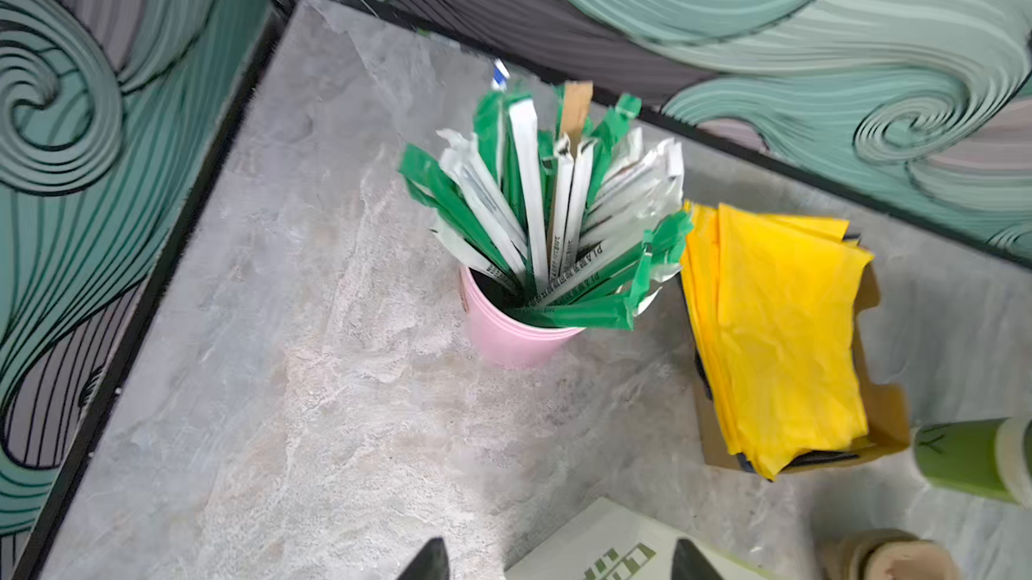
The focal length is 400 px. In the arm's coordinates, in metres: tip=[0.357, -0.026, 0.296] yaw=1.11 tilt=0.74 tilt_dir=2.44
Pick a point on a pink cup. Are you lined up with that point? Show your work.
Pink cup: pixel (534, 340)
Where the gripper would land if lowered straight down: (486, 468)
Gap right in the picture: about 0.019 m
Gap up in the picture: about 0.082 m
Picture right, in the arm's axes = (cos(yaw), sin(yaw)) = (cos(1.11), sin(1.11)) = (0.445, 0.896)
Picture up, in the arm's axes = (-sin(yaw), cos(yaw)) = (-0.896, 0.445)
Move = gap right * picture right + gap up * picture up = 0.019 * (0.445, 0.896) + 0.082 * (-0.896, 0.445) = (-0.065, 0.054) m
Target = tip + move = (0.357, -0.026) + (-0.065, 0.054) = (0.292, 0.028) m
Distance to move = sqrt((-0.065)^2 + 0.054^2) = 0.085 m
Lined up (within 0.02 m)? 0.085 >= 0.02, so no
